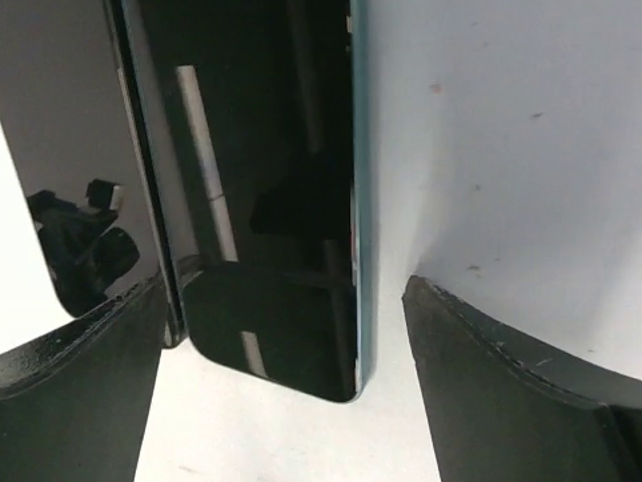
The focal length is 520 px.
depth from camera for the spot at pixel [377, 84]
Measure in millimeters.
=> about 130 mm
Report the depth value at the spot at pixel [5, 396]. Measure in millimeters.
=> about 66 mm
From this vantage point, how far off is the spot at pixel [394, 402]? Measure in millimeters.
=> about 173 mm
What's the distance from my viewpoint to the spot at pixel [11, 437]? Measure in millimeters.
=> about 66 mm
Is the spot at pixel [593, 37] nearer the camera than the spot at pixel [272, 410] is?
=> yes
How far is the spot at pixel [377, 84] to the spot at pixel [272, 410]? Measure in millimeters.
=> about 130 mm
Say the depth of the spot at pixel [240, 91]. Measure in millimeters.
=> about 139 mm
